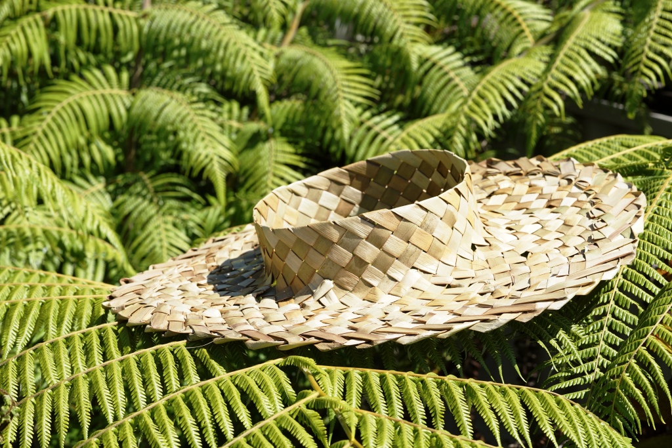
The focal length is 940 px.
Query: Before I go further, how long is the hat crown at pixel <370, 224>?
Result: 0.161 m
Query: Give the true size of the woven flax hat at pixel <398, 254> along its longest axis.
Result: 0.399 m
